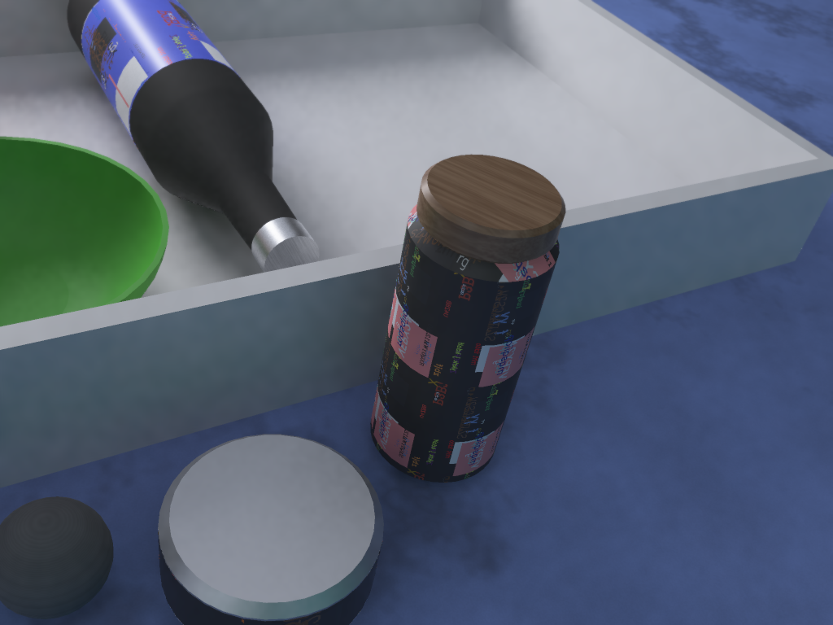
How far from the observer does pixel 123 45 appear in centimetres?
53.4

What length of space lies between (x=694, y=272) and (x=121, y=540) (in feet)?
1.192

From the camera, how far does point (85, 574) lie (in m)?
0.305

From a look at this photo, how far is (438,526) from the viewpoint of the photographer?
0.382m

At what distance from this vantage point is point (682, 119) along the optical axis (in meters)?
0.639

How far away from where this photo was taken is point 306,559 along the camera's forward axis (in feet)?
1.045

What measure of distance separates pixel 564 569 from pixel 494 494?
0.046 m

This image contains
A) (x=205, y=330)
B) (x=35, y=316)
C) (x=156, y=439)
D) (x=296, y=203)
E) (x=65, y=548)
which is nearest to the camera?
(x=65, y=548)

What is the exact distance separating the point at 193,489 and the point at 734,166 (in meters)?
0.445

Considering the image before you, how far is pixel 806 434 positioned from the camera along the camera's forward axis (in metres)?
0.465

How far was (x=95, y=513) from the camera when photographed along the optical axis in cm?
32.1

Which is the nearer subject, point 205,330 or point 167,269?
point 205,330

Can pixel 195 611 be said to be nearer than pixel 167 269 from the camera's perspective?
Yes

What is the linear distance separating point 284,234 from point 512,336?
145 mm

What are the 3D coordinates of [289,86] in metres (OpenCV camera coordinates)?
(-0.097, -0.172, 0.668)

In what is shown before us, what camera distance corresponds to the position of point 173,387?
14.78 inches

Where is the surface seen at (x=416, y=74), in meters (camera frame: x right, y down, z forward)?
(0.000, -0.196, 0.721)
